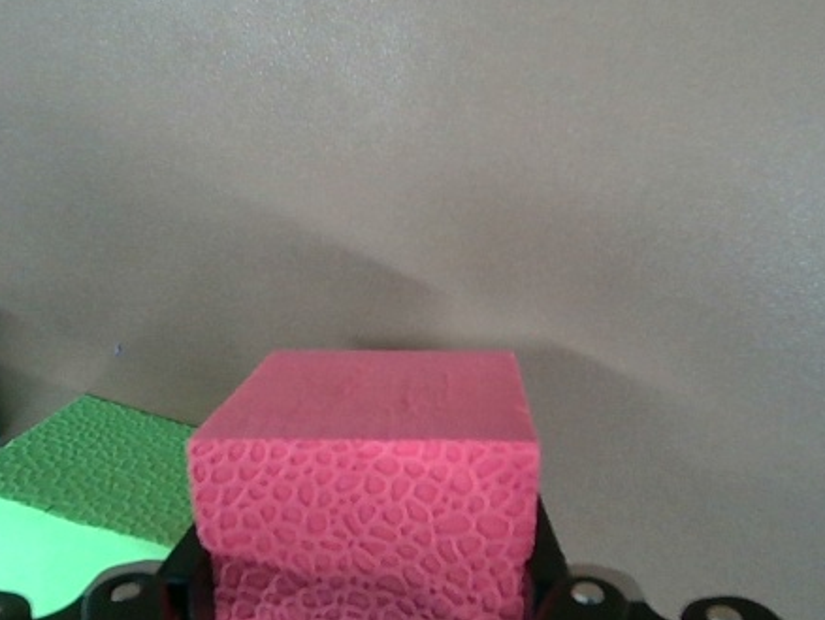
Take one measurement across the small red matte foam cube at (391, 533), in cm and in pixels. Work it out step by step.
Actual size ≈ 5.9 cm
Endpoints: (199, 532), (533, 535)
Size in the image = √((533 − 199)² + (535 − 532)²) = 334 px
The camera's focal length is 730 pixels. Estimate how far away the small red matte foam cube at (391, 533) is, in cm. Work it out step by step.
Depth = focal length × actual size / size in the image = 730 × 5.9 / 334 = 12.9 cm
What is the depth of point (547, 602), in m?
0.113
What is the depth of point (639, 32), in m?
0.195
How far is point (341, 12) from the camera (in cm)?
20.1
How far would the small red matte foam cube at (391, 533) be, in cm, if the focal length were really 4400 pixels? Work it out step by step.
Depth = focal length × actual size / size in the image = 4400 × 5.9 / 334 = 77.7 cm
